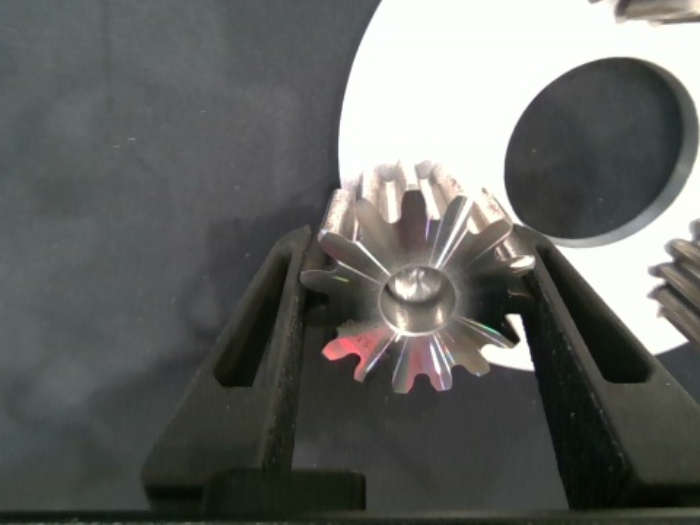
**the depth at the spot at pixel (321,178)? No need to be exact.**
Approximately 0.14 metres

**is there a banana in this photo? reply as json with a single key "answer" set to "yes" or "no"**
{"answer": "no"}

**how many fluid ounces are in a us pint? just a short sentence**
there are 16 us fluid ounces in a us pint.

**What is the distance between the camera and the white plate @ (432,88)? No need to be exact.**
Approximately 0.12 metres

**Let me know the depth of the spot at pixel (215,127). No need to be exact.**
Approximately 0.13 metres

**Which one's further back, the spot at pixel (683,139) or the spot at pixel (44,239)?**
The spot at pixel (44,239)

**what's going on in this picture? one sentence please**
a black two-fingered gripper is holding a shiny metal gear over a dark surface, next to a white disc with a round hole and some more metal toothed parts at the edge.

